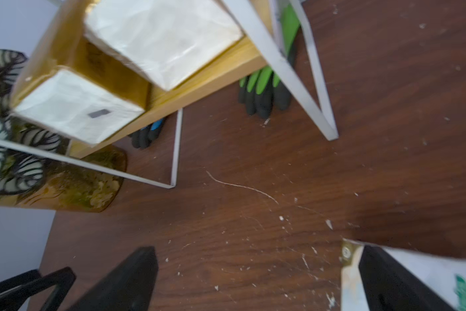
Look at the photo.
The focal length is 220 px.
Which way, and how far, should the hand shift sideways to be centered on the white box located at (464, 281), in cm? 14.0 cm to the right
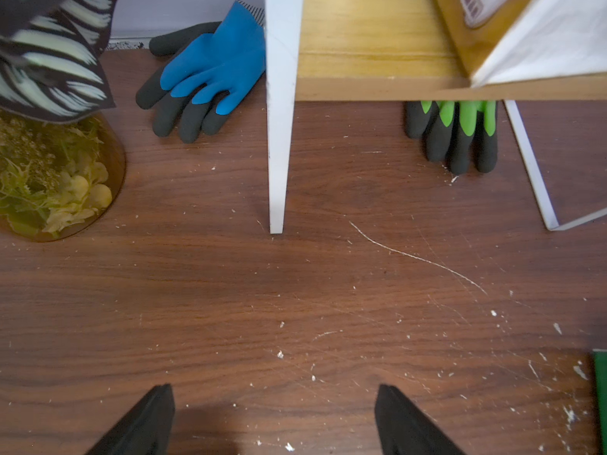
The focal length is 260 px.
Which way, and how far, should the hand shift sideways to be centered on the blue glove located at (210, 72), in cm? 6.3 cm to the left
